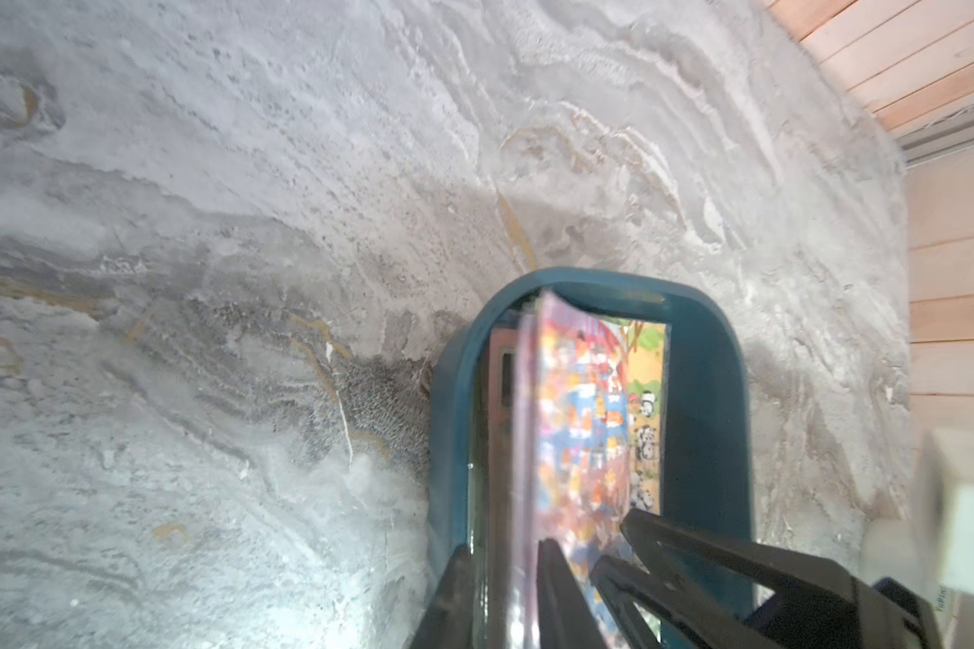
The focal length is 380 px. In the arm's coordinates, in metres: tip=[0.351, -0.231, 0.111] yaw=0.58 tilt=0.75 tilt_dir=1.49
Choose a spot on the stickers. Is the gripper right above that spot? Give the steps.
Stickers: pixel (580, 417)
Going straight down, the gripper lands at: (405, 477)
Error right in the picture ≈ 0.059 m
Error up in the picture ≈ 0.026 m
Picture right, in the arm's axes = (cos(yaw), sin(yaw)) = (cos(0.58), sin(0.58)) = (0.836, 0.548)
Picture up, in the arm's axes = (-sin(yaw), cos(yaw)) = (-0.548, 0.836)
Move = error right · picture right + error up · picture up = 0.059 · (0.836, 0.548) + 0.026 · (-0.548, 0.836) = (0.035, 0.054) m
New position = tip + move = (0.351, -0.231) + (0.035, 0.054) = (0.386, -0.177) m
Distance to move = √(0.035² + 0.054²) = 0.064 m
Lined up (within 0.02 m)? 0.064 ≥ 0.02, so no
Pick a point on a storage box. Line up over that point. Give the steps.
Storage box: pixel (708, 405)
Going straight down, the gripper lands at: (405, 477)
Error right in the picture ≈ 0.150 m
Error up in the picture ≈ 0.028 m
Picture right, in the arm's axes = (cos(yaw), sin(yaw)) = (cos(0.58), sin(0.58)) = (0.836, 0.548)
Picture up, in the arm's axes = (-sin(yaw), cos(yaw)) = (-0.548, 0.836)
Move = error right · picture right + error up · picture up = 0.150 · (0.836, 0.548) + 0.028 · (-0.548, 0.836) = (0.110, 0.106) m
New position = tip + move = (0.351, -0.231) + (0.110, 0.106) = (0.461, -0.125) m
Distance to move = √(0.110² + 0.106²) = 0.153 m
Lined up already (within 0.02 m)? 0.153 ≥ 0.02, so no
